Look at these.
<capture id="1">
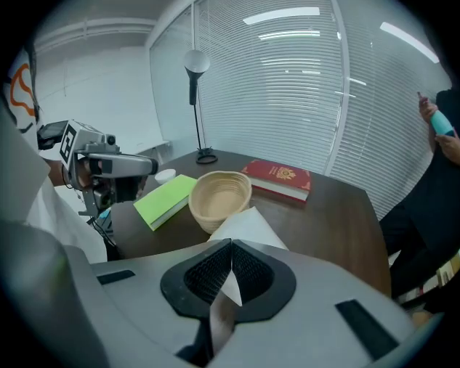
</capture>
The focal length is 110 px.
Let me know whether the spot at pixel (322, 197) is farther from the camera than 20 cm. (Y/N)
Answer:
Y
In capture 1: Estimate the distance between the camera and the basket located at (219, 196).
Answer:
37.4 cm
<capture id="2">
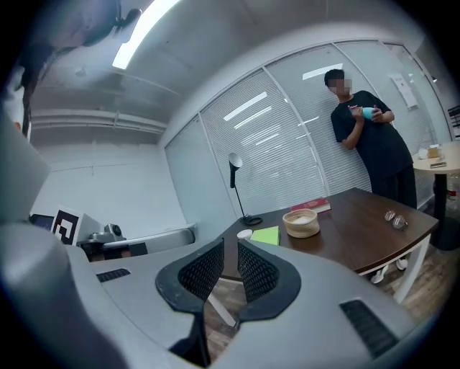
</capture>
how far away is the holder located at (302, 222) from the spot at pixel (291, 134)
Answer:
89.9 cm
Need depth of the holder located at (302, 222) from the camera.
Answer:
41.0 cm
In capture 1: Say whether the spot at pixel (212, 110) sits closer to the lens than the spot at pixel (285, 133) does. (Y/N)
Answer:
N
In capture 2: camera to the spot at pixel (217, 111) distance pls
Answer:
130.0 cm
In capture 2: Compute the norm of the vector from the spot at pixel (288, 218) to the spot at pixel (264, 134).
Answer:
88.6 cm
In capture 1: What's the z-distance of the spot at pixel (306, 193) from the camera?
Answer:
32.3 cm
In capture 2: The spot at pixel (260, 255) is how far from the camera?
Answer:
7.0 cm
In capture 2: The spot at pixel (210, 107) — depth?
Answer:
133.4 cm
